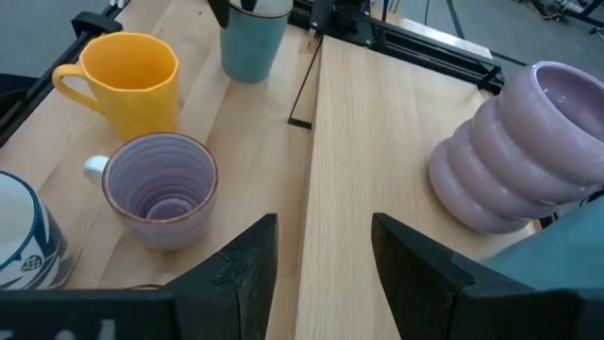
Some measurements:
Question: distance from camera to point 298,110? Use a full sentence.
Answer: The z-distance from the camera to point 298,110 is 46.6 cm.

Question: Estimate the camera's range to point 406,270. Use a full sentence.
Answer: Point 406,270 sits 8.1 cm from the camera.

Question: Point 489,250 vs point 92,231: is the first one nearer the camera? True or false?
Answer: true

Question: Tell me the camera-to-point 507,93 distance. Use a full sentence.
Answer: The camera is separated from point 507,93 by 18.9 cm.

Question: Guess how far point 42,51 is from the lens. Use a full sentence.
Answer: The depth of point 42,51 is 136.9 cm.

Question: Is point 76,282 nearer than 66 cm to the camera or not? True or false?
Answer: true

